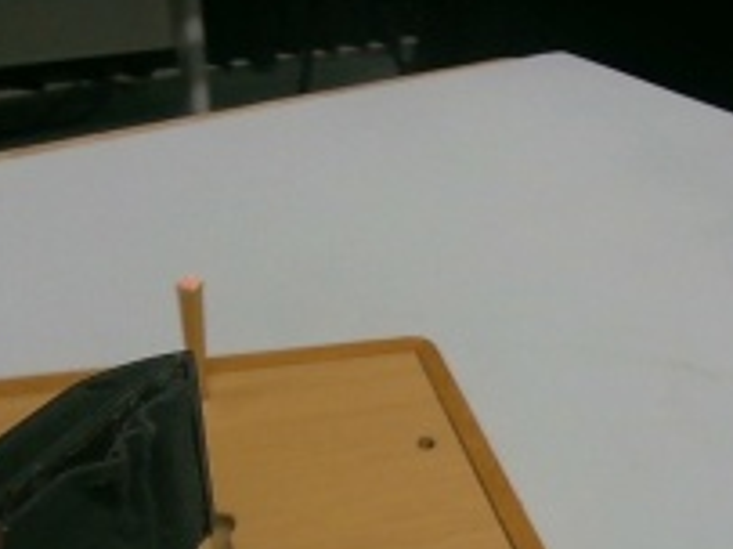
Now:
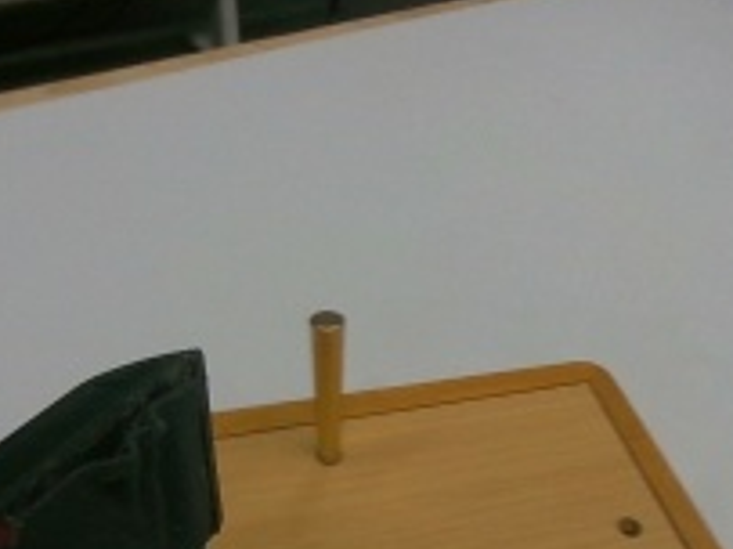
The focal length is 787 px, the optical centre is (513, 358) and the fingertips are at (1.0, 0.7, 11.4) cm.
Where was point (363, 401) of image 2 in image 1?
[233, 361]
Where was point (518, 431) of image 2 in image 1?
[351, 381]
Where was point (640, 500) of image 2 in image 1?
[439, 426]
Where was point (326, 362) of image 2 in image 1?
[190, 319]
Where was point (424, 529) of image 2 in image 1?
[264, 442]
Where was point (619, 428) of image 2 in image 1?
[433, 380]
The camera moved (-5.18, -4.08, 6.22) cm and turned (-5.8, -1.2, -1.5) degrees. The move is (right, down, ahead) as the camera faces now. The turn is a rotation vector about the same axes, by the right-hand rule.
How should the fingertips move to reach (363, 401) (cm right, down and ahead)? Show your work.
Same point in image 1: (233, 361)
Lens distortion: small
Without the rotation = (233, 361) rotated by (5.8, 1.2, 1.5) degrees = (251, 274)
Parallax in y = 274 - 401 = -127 px
Pixels from centre = 274 - 358 = -84 px
Depth = (focal length · move down - pixels from centre · move ahead) / parallax = (787 · (-4.08) - (-84) · 6.22) / (-127) = (-3210.96 - (-522.48)) / (-127) = -2688.48 / (-127) = 21.2 cm
Right of the camera = (x - centre x) · depth / focal length = (363 - 513) · 21.2 / 787 = -4.0 cm
Down from the camera = (y - centre y) · depth / focal length = (401 - 358) · 21.2 / 787 = 1.2 cm
From the fingertips = (right, down, depth) - fingertips = (-4.0, 1.2, 21.2) - (1.0, 0.7, 11.4) = (-5.0, 0.5, 9.8) cm
Between the fingers? no
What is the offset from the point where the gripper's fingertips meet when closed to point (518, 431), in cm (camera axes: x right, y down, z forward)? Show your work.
Same point in image 1: (351, 381)
Lens distortion: small
Without the rotation = (351, 381) rotated by (5.8, 1.2, 1.5) degrees = (368, 297)
Parallax in x = 368 - 518 = -150 px
Pixels from centre = 368 - 513 = -145 px
Depth = (focal length · move right - pixels from centre · move ahead) / parallax = (787 · (-5.18) - (-145) · 6.22) / (-150) = (-4076.66 - (-901.9)) / (-150) = -3174.76 / (-150) = 21.2 cm
Right of the camera = (x - centre x) · depth / focal length = (518 - 513) · 21.2 / 787 = 0.1 cm
Down from the camera = (y - centre y) · depth / focal length = (431 - 358) · 21.2 / 787 = 2.0 cm
From the fingertips = (right, down, depth) - fingertips = (0.1, 2.0, 21.2) - (1.0, 0.7, 11.4) = (-0.9, 1.3, 9.8) cm
Between the fingers? no
